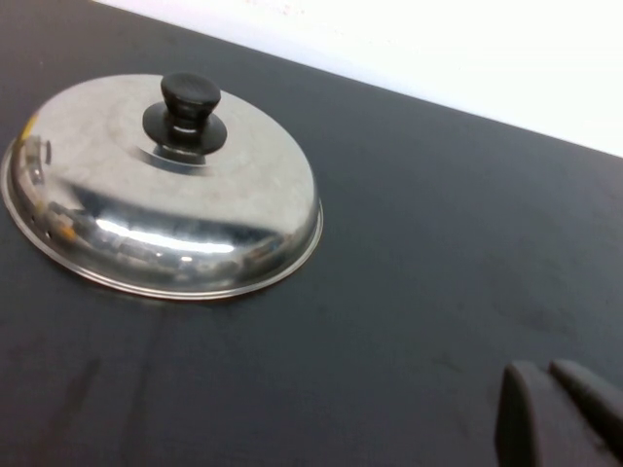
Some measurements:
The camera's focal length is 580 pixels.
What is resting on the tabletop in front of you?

A shiny, round metal lid is resting on the tabletop.

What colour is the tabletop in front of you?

The tabletop is a dark grey, nearly black colour.

Now find how far pixel column 519, row 347 is from the lid at column 161, row 186.

Approx. 21.1 centimetres

From this vantage point, how far off is the lid at column 161, row 186?

Approx. 29.1 centimetres

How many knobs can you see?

Just one.

